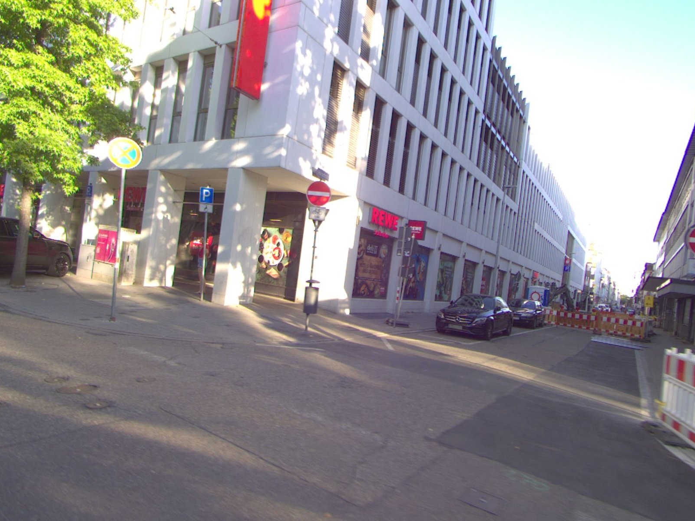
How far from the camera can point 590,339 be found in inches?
771

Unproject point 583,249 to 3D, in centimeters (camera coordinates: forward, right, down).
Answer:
(7780, 4373, -194)

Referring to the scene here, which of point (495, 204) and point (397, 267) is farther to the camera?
point (495, 204)

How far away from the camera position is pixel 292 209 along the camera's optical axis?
19.8 metres

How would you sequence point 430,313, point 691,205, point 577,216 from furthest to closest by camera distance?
point 577,216
point 691,205
point 430,313

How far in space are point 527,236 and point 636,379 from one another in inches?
1153

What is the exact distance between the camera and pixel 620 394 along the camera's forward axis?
311 inches

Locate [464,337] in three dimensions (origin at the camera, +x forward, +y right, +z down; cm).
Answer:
(1394, 388, 244)

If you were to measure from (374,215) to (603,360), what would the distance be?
8681 millimetres

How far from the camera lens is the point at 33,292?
11082mm

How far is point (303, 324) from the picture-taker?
37.4ft

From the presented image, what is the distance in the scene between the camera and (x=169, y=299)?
40.9ft

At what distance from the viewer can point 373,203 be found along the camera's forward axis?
15.5 m

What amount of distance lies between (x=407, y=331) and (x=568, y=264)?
52.8 m

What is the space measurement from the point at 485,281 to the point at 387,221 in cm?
1540

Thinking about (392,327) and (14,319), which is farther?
(392,327)

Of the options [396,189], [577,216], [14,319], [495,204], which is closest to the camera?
[14,319]

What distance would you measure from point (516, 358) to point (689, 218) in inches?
1211

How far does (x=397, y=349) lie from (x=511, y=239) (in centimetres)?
2663

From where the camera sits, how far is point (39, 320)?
7.85 meters

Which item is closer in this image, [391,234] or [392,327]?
[392,327]

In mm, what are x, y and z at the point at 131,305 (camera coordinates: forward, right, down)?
(10656, -5268, 1075)

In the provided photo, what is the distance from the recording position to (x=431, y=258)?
68.2ft
